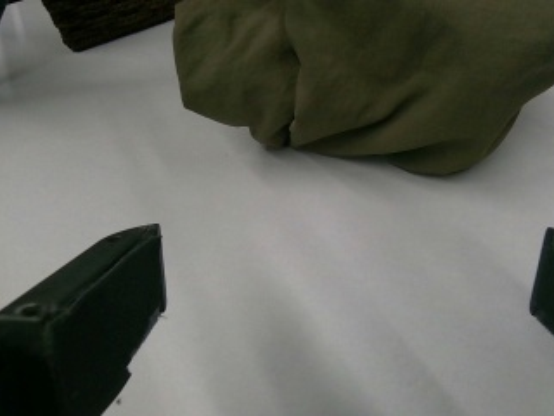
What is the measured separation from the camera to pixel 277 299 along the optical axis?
0.159 m

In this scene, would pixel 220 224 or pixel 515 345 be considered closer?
pixel 515 345

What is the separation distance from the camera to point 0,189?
24.4 centimetres

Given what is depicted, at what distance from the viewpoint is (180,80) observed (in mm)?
177

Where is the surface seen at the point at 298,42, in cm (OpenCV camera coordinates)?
(0.9, -6.6, 14.9)

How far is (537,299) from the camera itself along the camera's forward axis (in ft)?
0.257

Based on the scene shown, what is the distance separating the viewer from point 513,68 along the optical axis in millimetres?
127

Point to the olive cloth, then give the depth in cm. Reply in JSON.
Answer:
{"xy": [393, 78], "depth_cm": 14.9}

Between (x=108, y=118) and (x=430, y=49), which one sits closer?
(x=430, y=49)

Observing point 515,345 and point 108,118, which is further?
point 108,118

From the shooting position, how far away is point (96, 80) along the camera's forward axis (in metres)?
0.316

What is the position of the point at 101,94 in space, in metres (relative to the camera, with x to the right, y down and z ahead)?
(-0.133, -0.087, 0.299)

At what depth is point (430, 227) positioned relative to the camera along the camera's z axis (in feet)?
0.542

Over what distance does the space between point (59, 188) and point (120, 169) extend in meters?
0.037

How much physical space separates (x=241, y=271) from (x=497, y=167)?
5.34 inches

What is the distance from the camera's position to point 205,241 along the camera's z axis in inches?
7.34

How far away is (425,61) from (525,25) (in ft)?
0.112

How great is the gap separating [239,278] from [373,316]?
0.060 meters
